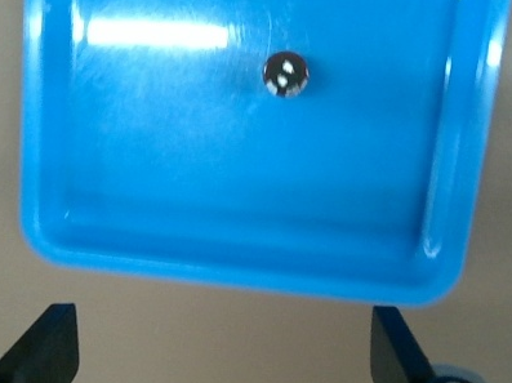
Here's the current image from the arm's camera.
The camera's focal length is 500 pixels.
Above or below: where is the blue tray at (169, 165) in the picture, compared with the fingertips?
In the picture, the blue tray at (169, 165) is above the fingertips.
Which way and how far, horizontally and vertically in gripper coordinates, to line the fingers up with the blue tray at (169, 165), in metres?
Go 0.058 metres left and 0.025 metres up.
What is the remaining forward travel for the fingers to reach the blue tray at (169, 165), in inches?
9.2 inches.
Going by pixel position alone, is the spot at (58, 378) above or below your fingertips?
In the picture, the spot at (58, 378) is below the fingertips.
